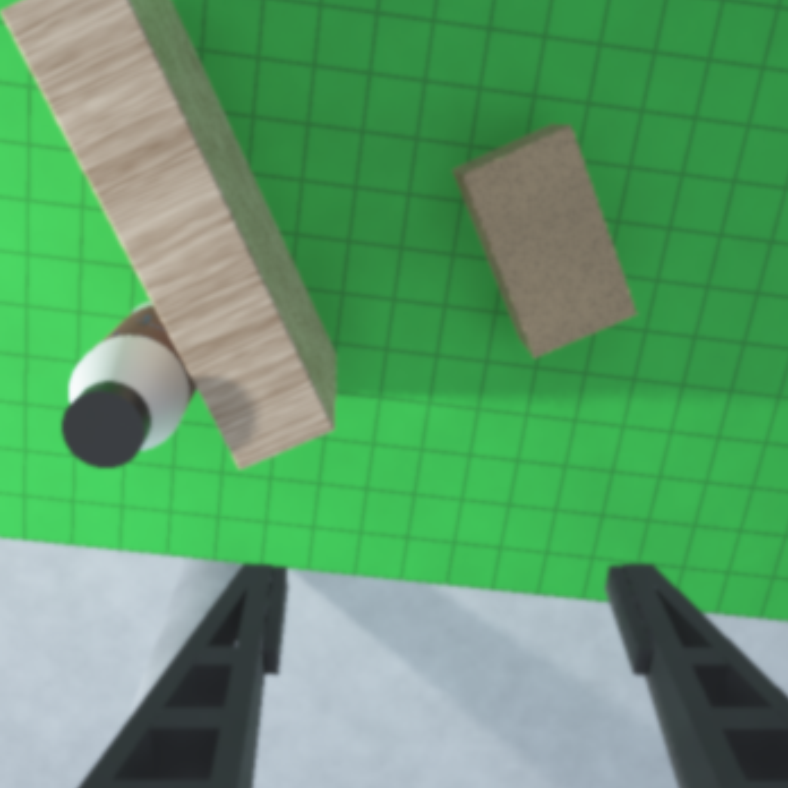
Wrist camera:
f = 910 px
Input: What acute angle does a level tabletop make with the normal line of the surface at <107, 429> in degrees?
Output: 90
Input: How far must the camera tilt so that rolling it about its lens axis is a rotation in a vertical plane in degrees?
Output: 73
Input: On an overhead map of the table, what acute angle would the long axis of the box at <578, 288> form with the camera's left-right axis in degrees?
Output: 67
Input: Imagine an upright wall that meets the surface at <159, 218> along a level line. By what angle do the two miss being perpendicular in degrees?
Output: 0
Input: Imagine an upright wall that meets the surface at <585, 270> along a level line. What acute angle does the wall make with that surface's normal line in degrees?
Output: 0
